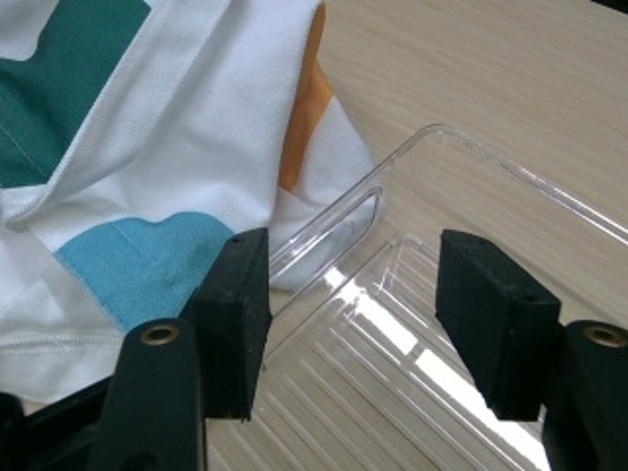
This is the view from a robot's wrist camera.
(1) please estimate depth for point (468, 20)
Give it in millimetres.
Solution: Around 367 mm.
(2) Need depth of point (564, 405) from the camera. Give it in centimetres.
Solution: Around 6.8 cm.
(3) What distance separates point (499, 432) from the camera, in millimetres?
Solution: Around 180 mm.
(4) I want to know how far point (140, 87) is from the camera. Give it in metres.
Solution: Around 0.172 m.
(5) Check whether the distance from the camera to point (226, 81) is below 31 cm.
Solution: Yep.
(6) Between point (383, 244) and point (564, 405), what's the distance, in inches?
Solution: Around 6.6 in.
